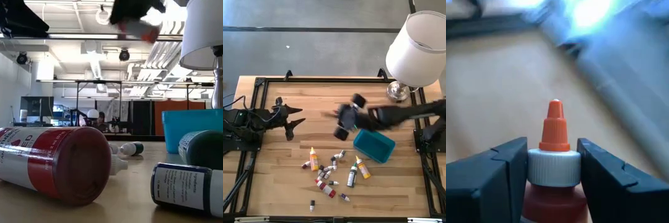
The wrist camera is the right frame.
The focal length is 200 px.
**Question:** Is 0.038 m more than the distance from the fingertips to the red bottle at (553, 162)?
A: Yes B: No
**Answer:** A

